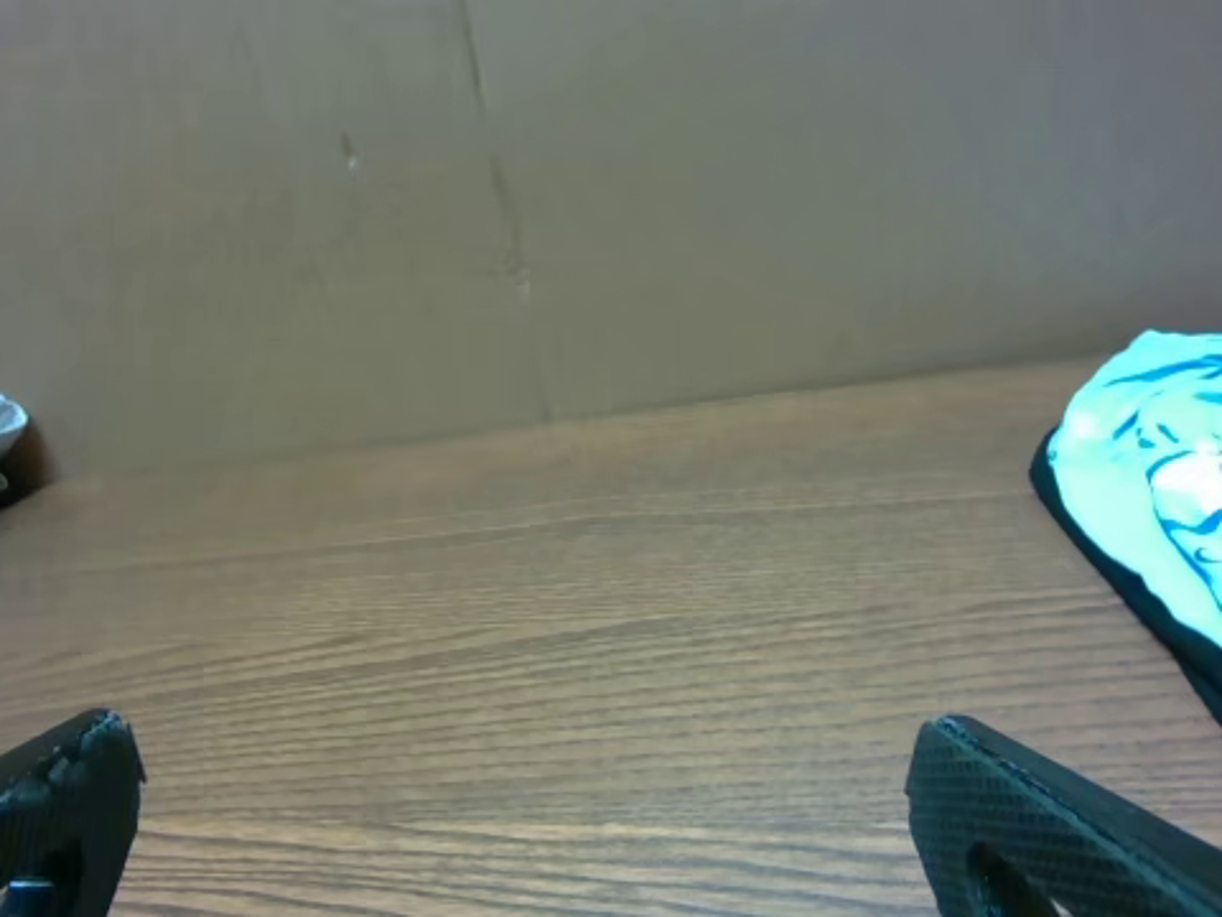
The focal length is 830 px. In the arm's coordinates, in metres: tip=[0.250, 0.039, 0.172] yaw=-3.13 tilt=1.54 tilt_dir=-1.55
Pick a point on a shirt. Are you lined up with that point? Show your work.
Shirt: pixel (1218, 485)
Spot straight below the gripper: below the image
Gap right in the image ≈ 0.284 m
Gap up in the image ≈ 0.255 m
Image right, in the arm's axes = (cos(yaw), sin(yaw)) = (cos(-3.13), sin(-3.13)) = (-1.000, -0.012)
Image up, in the arm's axes = (-sin(yaw), cos(yaw)) = (0.012, -1.000)
Move = gap right × image right + gap up × image up = 0.284 × (-1.000, -0.012) + 0.255 × (0.012, -1.000) = (-0.281, -0.258) m
New position = tip + move = (0.250, 0.039) + (-0.281, -0.258) = (-0.031, -0.219) m
Distance to move = √((-0.281)² + (-0.258)²) = 0.381 m
Lined up (within 0.02 m)? 0.381 ≥ 0.02, so no
